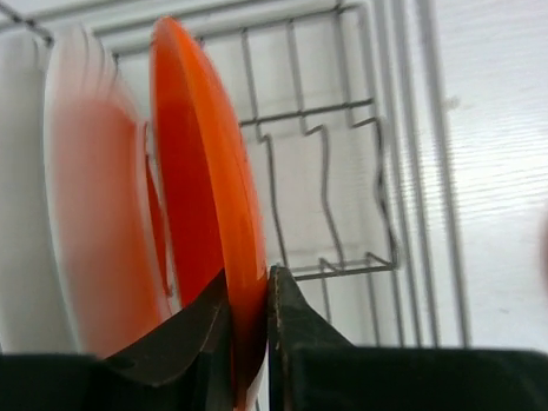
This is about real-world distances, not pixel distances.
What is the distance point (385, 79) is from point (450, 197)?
91 millimetres

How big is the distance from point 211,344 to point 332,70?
0.27m

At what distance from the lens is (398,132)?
1.038 ft

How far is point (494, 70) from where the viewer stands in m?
0.30

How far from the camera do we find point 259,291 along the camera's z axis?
120 millimetres

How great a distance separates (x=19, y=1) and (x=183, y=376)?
1.245ft

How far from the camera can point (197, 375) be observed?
71 mm

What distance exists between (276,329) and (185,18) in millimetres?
291

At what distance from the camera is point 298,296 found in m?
0.11

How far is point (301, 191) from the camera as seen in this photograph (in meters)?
0.33

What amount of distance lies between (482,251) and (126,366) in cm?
29.6

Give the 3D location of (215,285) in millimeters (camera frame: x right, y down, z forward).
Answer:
(-16, 21, 122)

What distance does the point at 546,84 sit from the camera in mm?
302

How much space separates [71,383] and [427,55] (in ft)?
1.05

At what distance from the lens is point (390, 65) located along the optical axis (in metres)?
0.31

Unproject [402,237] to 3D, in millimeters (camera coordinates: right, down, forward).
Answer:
(89, 22, 321)

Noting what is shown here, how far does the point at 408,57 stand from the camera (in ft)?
1.02

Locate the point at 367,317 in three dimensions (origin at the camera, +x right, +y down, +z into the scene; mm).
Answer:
(67, 80, 328)
